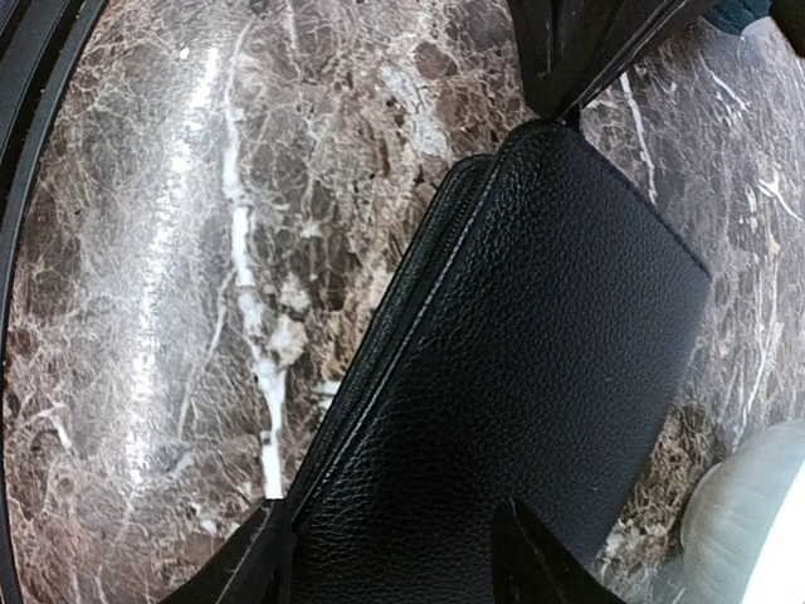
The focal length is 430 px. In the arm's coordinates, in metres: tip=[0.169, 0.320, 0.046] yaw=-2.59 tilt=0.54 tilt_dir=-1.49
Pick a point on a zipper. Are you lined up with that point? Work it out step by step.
Zipper: at (448, 213)
Where the gripper would land: (388, 515)
Error right in the picture ≈ 0.018 m
Error up in the picture ≈ 0.076 m
Picture right, in the arm's axes = (cos(yaw), sin(yaw)) = (cos(-2.59), sin(-2.59)) = (-0.852, -0.524)
Picture up, in the arm's axes = (-sin(yaw), cos(yaw)) = (0.524, -0.852)
Move = error right × picture right + error up × picture up = 0.018 × (-0.852, -0.524) + 0.076 × (0.524, -0.852) = (0.024, -0.074) m
New position = tip + move = (0.169, 0.320) + (0.024, -0.074) = (0.193, 0.246) m
Length of the move = √(0.024² + (-0.074)²) = 0.078 m
Lined up (within 0.02 m)? 0.078 ≥ 0.02, so no
